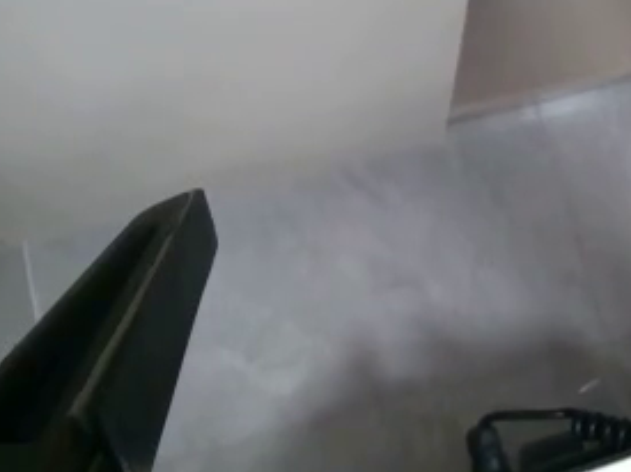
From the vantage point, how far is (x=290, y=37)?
422 millimetres

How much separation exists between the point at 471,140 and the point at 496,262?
4.98 inches

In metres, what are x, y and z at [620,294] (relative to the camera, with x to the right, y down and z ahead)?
(0.300, 0.057, 0.698)

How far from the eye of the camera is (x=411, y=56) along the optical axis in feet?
1.577

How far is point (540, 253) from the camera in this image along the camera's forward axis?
2.344 feet

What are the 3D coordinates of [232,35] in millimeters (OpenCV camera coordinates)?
(-41, -105, 405)

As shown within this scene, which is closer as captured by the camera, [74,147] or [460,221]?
[74,147]

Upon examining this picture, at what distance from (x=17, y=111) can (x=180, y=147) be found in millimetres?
128

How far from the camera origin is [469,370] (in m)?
0.703

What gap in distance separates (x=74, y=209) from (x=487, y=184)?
1.230 ft

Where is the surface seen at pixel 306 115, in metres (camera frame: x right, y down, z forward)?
(-0.004, -0.086, 0.539)

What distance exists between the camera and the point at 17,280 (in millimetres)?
738

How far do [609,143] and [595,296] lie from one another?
159 millimetres

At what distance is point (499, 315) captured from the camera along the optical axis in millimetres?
709

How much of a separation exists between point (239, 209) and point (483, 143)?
25.1 cm

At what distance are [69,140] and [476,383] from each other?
0.418m

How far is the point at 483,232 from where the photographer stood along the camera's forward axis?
2.378 ft

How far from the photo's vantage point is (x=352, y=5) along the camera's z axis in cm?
40.1

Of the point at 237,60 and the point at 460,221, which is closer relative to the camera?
the point at 237,60

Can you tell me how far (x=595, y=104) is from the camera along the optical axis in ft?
2.415

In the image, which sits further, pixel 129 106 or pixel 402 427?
pixel 402 427
